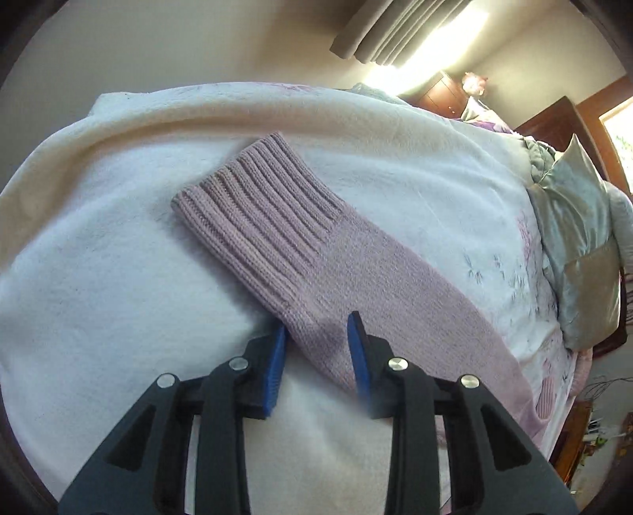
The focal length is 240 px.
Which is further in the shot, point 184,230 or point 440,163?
point 440,163

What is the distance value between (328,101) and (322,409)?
223 mm

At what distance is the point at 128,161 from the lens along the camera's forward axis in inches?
4.15

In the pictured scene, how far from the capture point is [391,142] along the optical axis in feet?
0.68

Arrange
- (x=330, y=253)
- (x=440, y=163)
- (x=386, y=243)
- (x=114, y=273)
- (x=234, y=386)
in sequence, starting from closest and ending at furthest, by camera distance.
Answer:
1. (x=234, y=386)
2. (x=114, y=273)
3. (x=330, y=253)
4. (x=386, y=243)
5. (x=440, y=163)

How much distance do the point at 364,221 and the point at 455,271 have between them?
10.7cm

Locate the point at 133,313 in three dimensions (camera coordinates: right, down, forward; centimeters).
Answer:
(-9.1, 2.6, 9.2)

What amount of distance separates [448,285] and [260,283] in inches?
6.35

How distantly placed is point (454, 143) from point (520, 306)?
0.879 ft

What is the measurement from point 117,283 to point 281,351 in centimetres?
9.0

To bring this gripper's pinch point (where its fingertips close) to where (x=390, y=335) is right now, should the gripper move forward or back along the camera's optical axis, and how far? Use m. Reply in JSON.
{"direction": "forward", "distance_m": 0.022}

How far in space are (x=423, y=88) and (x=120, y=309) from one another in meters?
1.71

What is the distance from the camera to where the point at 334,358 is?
0.13m

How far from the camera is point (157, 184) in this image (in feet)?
0.36

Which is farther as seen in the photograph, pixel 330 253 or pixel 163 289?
pixel 330 253

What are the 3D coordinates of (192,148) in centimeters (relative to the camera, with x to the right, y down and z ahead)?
(-8.0, -7.1, 12.8)

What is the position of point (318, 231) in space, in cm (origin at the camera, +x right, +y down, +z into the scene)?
(0.1, -1.8, 15.1)

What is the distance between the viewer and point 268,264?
0.412 ft

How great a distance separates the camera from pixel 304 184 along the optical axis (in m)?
0.15

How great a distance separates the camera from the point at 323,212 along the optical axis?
6.18 inches

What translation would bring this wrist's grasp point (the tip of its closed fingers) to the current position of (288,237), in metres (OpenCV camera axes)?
(-0.017, -0.048, 0.008)

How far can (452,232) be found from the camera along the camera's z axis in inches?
8.44

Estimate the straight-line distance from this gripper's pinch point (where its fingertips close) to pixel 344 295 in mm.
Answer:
27

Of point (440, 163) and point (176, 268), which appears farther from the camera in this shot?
point (440, 163)

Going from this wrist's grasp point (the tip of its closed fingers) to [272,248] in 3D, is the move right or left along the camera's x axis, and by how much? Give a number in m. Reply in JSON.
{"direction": "left", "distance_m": 0.025}

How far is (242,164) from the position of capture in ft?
0.43

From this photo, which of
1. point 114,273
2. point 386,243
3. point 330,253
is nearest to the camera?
point 114,273
